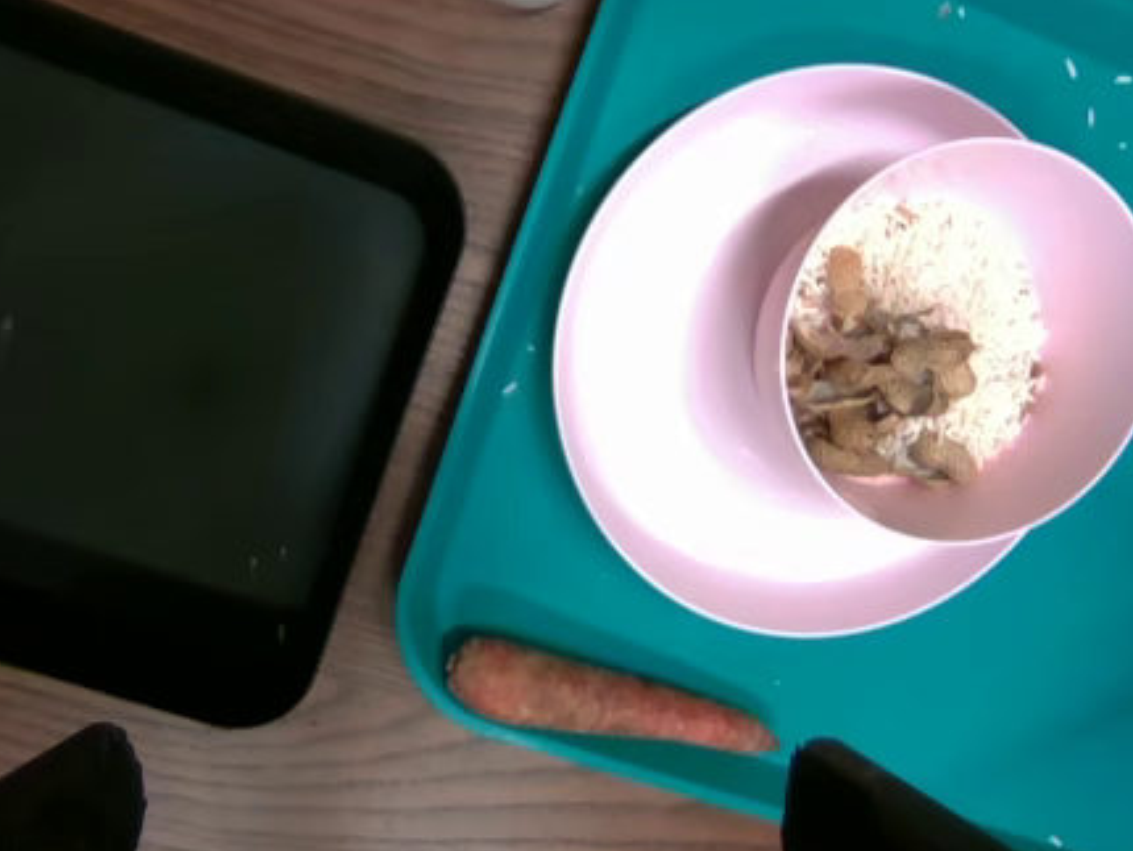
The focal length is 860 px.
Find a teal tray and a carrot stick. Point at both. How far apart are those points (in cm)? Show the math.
Teal tray: at (1081, 704), depth ≈ 33.2 cm
Carrot stick: at (525, 688), depth ≈ 28.6 cm
Difference in the image plane ≈ 22.2 cm
Depth difference = 33.2 - 28.6 = 4.6 cm
Total distance = √(difference in the image plane² + depth difference²) = √(22.2² + 4.6²) = 22.7 cm
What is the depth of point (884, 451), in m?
0.286
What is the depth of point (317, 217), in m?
0.279
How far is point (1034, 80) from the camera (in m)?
0.290
